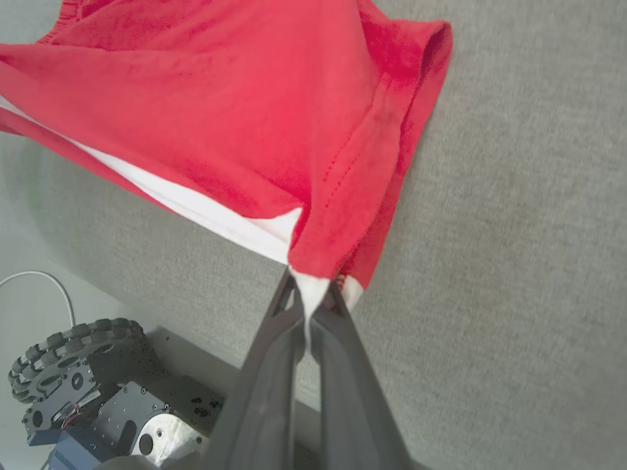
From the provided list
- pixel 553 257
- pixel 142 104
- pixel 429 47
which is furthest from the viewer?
pixel 142 104

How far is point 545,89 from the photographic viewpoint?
6.37 inches

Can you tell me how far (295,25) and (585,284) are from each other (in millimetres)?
219

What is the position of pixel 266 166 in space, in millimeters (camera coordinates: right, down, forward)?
(-29, -43, 205)

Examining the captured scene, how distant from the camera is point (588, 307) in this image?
13.7 centimetres

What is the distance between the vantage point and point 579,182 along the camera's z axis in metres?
0.148

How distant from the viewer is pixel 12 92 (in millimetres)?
215

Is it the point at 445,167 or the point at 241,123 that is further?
the point at 241,123

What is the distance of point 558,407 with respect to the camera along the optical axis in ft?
0.435

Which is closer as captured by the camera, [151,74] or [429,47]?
[429,47]

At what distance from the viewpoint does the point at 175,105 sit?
8.84 inches

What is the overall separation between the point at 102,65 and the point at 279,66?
12.7 cm

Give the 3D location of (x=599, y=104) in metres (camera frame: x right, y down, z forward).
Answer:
(0.139, -0.063, 0.152)

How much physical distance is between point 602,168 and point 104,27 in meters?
0.338

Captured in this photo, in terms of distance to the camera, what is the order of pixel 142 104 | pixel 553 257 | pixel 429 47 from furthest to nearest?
pixel 142 104 > pixel 429 47 > pixel 553 257

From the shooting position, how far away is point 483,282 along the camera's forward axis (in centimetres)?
15.3

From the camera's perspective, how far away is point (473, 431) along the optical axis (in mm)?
140

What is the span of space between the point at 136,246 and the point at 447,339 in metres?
0.215

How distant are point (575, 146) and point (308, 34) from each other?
0.163 meters

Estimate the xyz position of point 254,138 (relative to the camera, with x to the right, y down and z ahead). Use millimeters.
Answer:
(-37, -61, 210)

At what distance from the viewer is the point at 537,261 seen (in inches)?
5.80

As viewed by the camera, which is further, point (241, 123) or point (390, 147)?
point (241, 123)

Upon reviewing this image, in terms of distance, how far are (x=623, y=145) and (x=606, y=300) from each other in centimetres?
7.4
